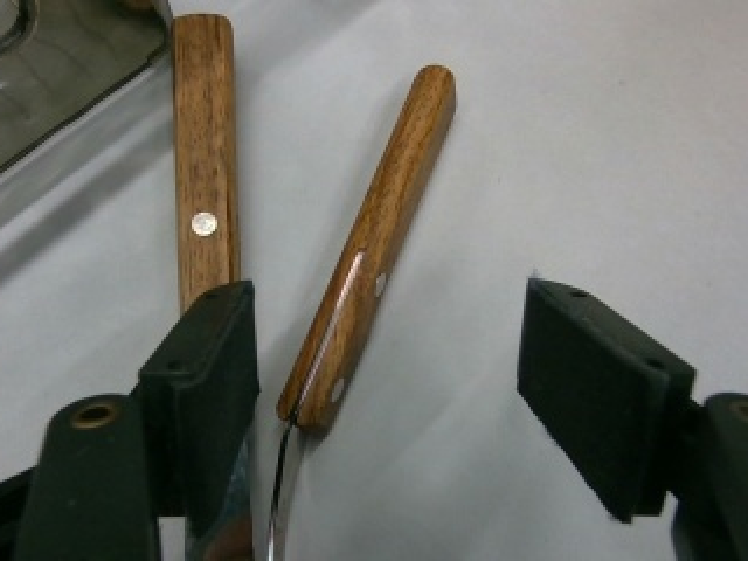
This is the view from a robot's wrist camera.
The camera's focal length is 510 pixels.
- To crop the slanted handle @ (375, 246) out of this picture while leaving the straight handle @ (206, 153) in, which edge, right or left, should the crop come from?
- Right.
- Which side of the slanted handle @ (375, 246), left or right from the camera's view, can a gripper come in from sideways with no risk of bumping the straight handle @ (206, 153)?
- Right.
